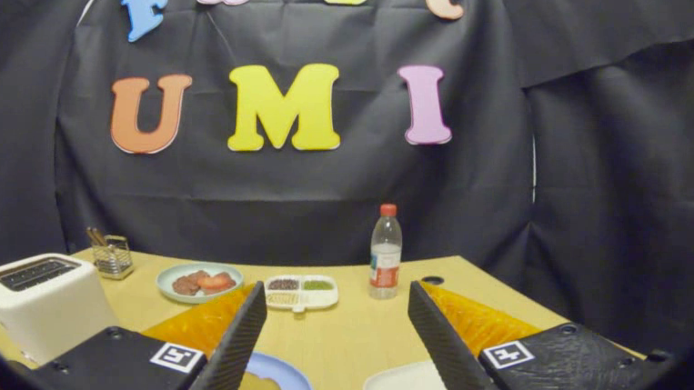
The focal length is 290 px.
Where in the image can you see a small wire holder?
(112, 256)

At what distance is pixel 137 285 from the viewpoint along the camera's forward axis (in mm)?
537

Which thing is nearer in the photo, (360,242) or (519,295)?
(519,295)

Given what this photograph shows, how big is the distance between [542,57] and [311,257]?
1137 millimetres

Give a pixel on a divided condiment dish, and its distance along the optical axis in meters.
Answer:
(301, 291), 0.602 meters

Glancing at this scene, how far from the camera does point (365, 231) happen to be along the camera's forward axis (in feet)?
3.099

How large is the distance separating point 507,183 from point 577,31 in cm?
67.4

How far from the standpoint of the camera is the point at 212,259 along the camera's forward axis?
87.2 cm

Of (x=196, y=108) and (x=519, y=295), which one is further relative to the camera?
(x=196, y=108)

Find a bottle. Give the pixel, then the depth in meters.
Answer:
(385, 251), 0.574 meters

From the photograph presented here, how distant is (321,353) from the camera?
0.391 m

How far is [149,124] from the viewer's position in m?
0.799

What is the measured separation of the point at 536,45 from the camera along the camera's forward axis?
77.2 centimetres

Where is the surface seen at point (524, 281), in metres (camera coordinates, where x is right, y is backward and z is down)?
(0.700, -0.970, 0.427)

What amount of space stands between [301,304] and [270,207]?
42.7cm

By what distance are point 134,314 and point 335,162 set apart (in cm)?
74.5

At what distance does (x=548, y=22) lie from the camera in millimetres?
666

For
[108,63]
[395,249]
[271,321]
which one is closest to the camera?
[271,321]

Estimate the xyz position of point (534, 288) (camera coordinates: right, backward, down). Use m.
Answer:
(0.713, -0.907, 0.448)

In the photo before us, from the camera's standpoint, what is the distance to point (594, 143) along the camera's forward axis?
0.635 meters
